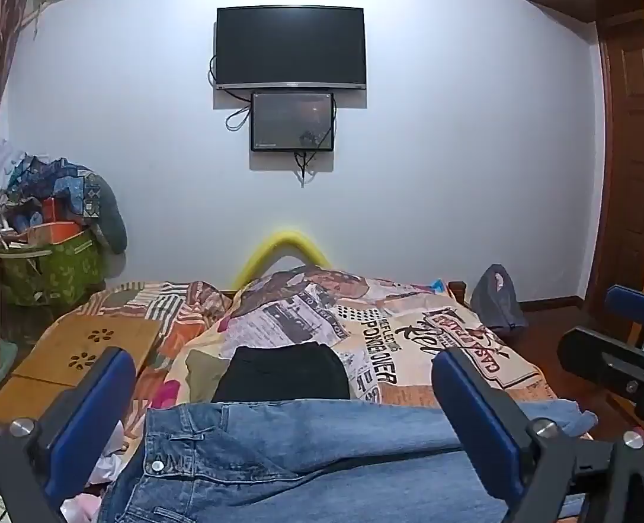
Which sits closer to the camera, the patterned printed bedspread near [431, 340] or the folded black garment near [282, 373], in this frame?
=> The folded black garment.
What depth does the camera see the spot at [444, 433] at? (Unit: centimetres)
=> Roughly 46.1 cm.
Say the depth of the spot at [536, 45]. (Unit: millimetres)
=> Roughly 1671 mm.
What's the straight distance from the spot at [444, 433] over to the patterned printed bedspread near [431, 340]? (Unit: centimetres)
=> About 34.3 cm apart.
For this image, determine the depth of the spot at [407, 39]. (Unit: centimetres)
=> Maybe 161.2 cm.
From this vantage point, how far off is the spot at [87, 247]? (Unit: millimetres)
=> That's 1529 mm.
